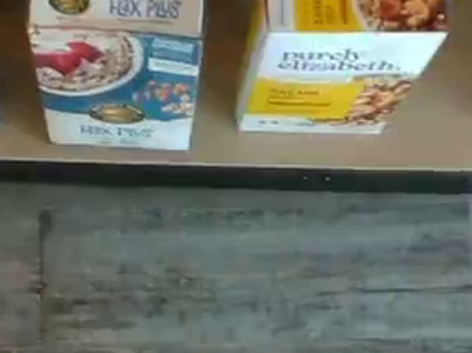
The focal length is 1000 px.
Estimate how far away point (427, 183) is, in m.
0.953
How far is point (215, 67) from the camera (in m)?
0.922
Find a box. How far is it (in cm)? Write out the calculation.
Position in the image: (346, 30)
Edge pixels: (249, 46), (439, 46)
Size in pixels = 439 - 249 = 190 px
Physical size ~ 14.0 cm
Depth = focal length * physical size / size in pixels = 1000 * 14.0 / 190 = 73.7 cm
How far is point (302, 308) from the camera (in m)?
0.964
